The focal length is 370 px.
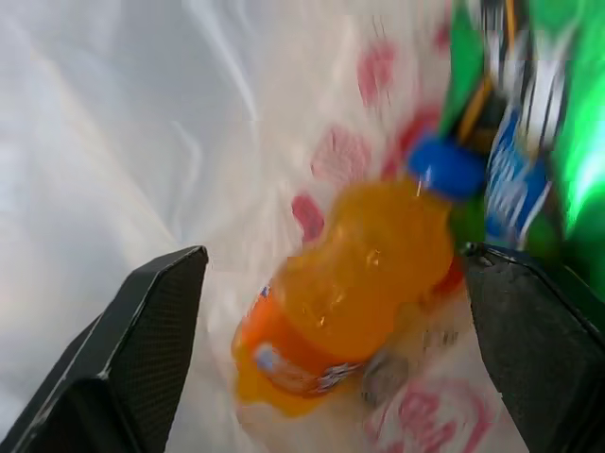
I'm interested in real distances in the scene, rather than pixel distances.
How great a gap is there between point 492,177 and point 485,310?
0.131ft

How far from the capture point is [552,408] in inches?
2.57

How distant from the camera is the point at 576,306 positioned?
0.203 ft

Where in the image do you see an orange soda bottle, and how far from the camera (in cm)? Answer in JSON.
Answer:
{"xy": [351, 284], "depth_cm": 11.7}

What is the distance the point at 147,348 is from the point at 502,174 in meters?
0.096

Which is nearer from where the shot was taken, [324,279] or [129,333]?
[129,333]

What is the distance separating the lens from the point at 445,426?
151mm

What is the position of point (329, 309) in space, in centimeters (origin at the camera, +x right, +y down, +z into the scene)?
(1.0, 2.7, 12.0)

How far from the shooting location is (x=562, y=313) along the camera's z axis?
6.3 centimetres

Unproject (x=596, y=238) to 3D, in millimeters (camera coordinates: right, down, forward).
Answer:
(65, 3, 80)

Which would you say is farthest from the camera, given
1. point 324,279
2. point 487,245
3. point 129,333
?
point 324,279

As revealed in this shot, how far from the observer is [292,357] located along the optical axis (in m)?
0.131

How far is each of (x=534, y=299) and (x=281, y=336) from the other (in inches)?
3.22

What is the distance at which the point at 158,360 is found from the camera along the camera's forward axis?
0.227 feet

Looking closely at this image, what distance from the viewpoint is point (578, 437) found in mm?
61

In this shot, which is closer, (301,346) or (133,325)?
(133,325)

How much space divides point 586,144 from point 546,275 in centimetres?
2.7

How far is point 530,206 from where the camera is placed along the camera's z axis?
0.090 meters
